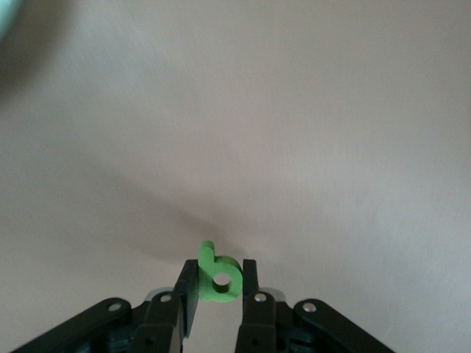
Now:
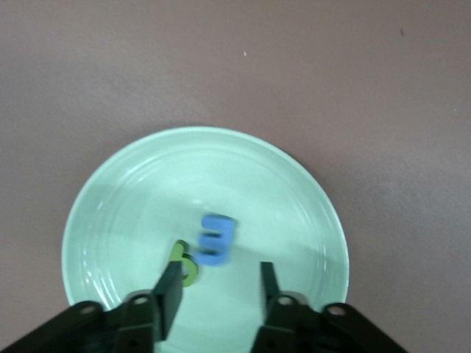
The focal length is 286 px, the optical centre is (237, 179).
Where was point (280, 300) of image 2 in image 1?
on the gripper
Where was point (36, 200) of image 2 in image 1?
out of view
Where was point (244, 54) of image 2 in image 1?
out of view
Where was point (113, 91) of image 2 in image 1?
out of view
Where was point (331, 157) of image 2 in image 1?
out of view
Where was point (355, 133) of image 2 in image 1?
out of view
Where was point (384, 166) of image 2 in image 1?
out of view
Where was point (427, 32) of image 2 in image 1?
out of view
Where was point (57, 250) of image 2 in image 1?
out of view
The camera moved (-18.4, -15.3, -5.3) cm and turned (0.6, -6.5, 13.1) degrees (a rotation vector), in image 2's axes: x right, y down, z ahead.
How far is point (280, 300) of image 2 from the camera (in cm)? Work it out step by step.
In image 1: it moves with the camera, so can't triangulate
Estimated depth ≈ 11.7 cm
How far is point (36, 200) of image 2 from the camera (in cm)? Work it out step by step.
In image 1: out of view, so can't triangulate
Estimated depth ≈ 22.5 cm
